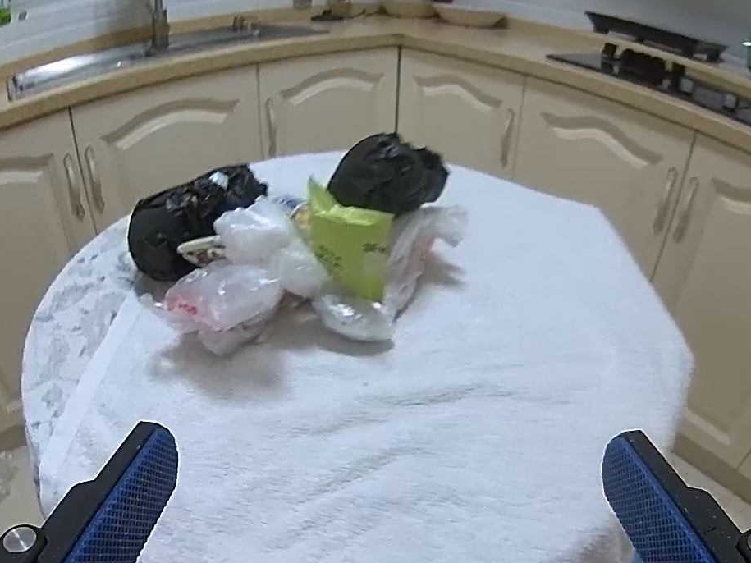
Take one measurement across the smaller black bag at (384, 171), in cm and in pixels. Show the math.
Real size ≈ 8.7 cm
Endpoints: (339, 163), (445, 183)
Size in the image = √((445 - 339)² + (183 - 163)²) = 108 px
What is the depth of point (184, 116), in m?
0.983
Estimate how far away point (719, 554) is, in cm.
6.4
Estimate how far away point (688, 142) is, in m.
0.822
